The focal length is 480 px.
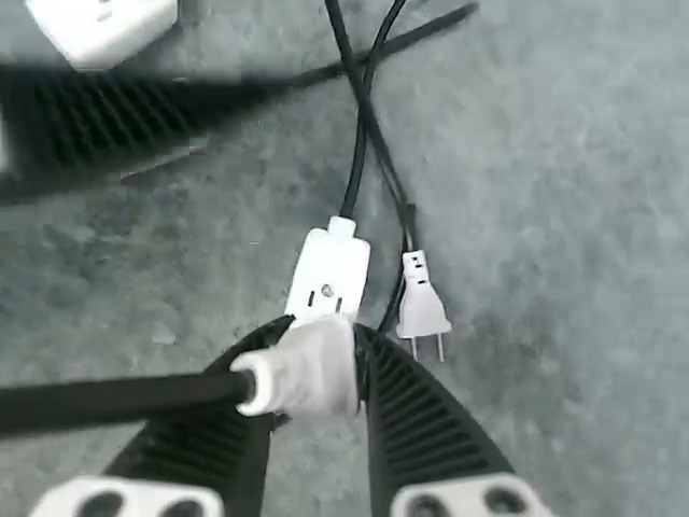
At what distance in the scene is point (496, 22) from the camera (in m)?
0.242

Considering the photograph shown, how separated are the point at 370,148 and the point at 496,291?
9.2cm

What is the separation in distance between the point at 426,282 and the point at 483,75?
0.352 feet

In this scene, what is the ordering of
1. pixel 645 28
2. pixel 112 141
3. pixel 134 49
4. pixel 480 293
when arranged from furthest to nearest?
pixel 645 28
pixel 480 293
pixel 134 49
pixel 112 141

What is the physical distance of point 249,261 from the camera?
8.53 inches

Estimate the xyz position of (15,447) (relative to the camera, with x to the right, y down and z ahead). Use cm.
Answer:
(-14.0, 7.8, 19.9)

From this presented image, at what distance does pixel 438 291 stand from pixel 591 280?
82 mm

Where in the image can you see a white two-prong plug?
[308, 366]

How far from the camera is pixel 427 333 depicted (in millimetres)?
217

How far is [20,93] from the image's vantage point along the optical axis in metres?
0.075

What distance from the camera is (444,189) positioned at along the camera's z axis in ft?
0.768

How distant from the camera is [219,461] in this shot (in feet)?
0.269

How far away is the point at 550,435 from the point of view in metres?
0.241

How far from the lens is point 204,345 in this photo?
0.698 ft

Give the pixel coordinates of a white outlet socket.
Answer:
[327, 278]

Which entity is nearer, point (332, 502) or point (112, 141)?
point (112, 141)

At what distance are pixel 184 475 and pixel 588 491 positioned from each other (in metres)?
0.235

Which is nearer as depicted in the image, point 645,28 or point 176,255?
point 176,255

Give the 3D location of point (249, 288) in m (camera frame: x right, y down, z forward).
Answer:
(-0.047, 0.013, 0.216)
